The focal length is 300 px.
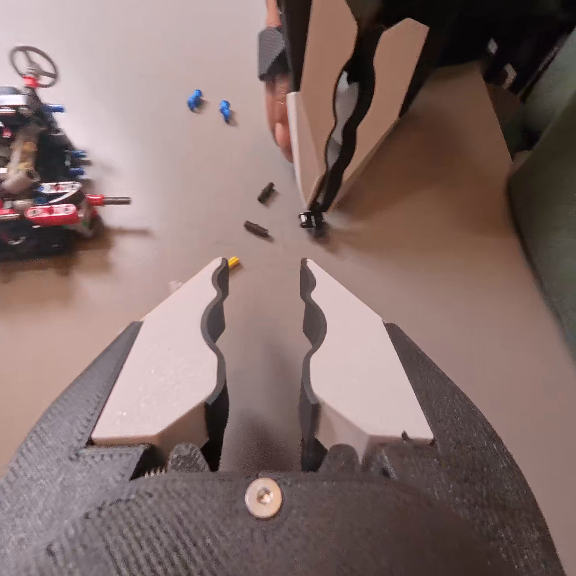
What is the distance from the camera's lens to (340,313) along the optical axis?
0.329 ft

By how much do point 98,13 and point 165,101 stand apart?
129 mm

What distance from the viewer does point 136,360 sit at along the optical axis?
0.077 metres

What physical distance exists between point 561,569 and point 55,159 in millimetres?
264

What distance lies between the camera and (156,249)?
0.602 ft

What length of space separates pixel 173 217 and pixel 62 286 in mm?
77

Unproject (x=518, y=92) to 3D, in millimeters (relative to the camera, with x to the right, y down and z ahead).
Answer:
(581, -496, 821)

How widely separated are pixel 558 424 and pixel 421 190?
167 millimetres

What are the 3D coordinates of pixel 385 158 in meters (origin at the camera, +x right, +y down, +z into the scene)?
(0.075, -0.101, 0.243)

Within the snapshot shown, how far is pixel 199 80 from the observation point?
248 mm

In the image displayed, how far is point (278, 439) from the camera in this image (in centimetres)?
15.3

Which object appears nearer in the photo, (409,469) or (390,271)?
(409,469)

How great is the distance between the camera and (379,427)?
6.6 centimetres

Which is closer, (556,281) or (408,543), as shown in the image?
(408,543)

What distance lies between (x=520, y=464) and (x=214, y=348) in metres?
0.180

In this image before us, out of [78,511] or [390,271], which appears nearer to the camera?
[78,511]

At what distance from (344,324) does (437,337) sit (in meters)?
0.120

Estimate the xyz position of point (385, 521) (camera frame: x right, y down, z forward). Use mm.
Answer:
(15, 37, 48)

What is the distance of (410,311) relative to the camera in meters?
0.194

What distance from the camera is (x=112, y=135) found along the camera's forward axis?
0.213 metres

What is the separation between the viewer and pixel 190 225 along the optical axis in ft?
0.636
